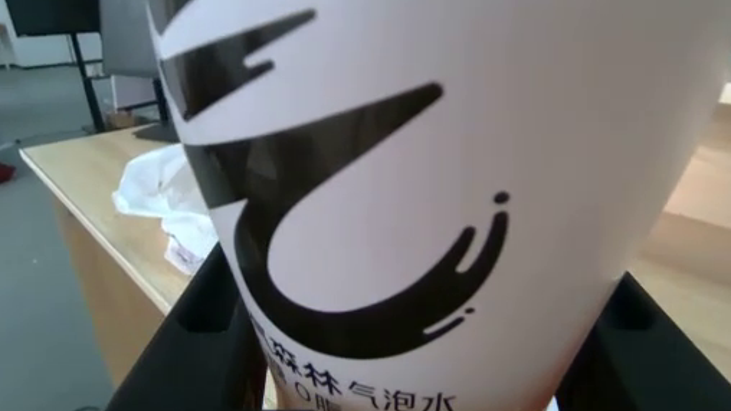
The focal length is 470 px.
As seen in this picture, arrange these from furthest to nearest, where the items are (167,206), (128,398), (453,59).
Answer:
(167,206) > (128,398) > (453,59)

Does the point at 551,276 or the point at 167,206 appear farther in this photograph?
the point at 167,206

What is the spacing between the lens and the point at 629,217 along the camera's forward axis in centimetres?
5.9

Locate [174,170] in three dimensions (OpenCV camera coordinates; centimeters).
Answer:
(-23.3, -4.3, 57.3)

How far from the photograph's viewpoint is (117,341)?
1.125m

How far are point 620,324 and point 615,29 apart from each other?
0.061 meters

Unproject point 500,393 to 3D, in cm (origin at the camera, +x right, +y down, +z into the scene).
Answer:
(2.1, 2.9, 7.2)

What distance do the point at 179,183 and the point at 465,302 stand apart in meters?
0.567

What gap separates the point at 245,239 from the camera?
0.212ft

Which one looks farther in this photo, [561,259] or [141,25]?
[141,25]

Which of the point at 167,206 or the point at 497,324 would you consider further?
the point at 167,206

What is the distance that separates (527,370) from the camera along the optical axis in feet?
0.233

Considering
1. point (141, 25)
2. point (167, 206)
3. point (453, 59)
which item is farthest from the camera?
point (141, 25)

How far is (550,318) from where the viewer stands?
0.065 m

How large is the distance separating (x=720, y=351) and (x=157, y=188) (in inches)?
21.94

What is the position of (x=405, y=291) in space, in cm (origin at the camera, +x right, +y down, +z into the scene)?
(0.5, 1.1, 6.0)

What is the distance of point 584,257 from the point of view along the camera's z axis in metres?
0.060

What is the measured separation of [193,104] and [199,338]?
1.64 inches

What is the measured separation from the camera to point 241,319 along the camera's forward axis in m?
0.084

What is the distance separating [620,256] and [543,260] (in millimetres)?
14

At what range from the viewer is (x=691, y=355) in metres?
0.076

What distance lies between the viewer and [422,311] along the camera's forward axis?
62 millimetres
